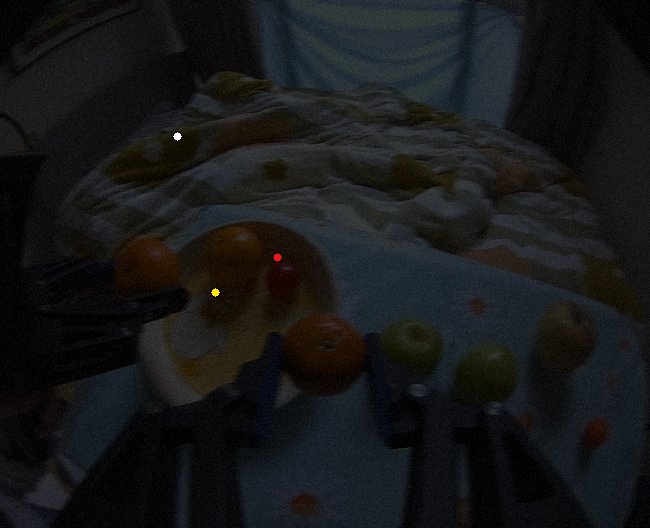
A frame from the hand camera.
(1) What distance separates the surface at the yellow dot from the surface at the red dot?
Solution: 7.5 cm.
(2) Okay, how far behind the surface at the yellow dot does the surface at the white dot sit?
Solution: 40.6 cm.
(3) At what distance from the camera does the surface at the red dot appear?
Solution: 27.1 cm.
